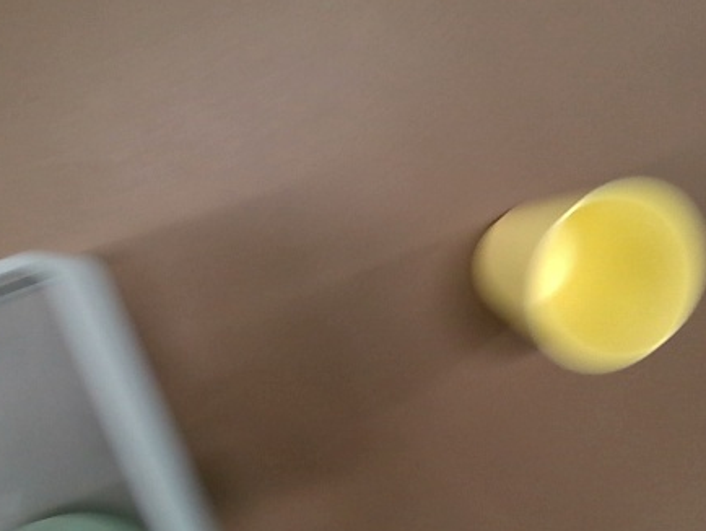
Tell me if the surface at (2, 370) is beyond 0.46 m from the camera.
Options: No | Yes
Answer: No
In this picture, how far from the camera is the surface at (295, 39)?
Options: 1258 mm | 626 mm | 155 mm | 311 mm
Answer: 311 mm
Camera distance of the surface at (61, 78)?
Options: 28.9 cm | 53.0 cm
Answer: 28.9 cm
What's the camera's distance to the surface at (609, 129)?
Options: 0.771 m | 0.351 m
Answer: 0.351 m
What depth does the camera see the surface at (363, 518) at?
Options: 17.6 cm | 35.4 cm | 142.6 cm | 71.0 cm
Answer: 35.4 cm
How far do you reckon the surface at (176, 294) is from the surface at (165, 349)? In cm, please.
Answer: 3.0 cm.
